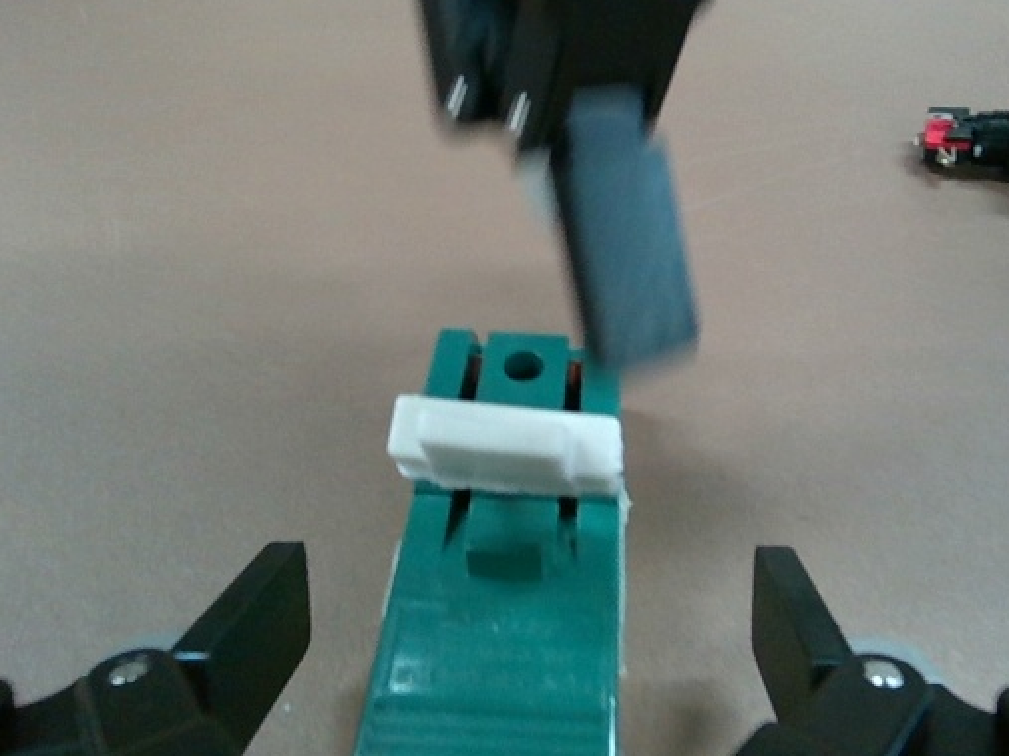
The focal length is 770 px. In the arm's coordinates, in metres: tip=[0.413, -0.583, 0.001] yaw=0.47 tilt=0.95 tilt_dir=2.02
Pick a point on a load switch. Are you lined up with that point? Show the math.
Load switch: at (504, 631)
Going straight down, the gripper lands at: (530, 590)
Gap right in the picture ≈ -0.004 m
Gap up in the picture ≈ -0.018 m
Picture right, in the arm's axes = (cos(yaw), sin(yaw)) = (cos(0.47), sin(0.47)) = (0.892, 0.453)
Picture up, in the arm's axes = (-sin(yaw), cos(yaw)) = (-0.453, 0.892)
Move = gap right × picture right + gap up × picture up = -0.004 × (0.892, 0.453) + (-0.018) × (-0.453, 0.892) = (0.005, -0.018) m
Goal = tip + move = (0.413, -0.583) + (0.005, -0.018) = (0.418, -0.601) m
Length of the move = √(0.005² + (-0.018)²) = 0.019 m
Lined up (within 0.02 m)? 0.019 < 0.02, so yes
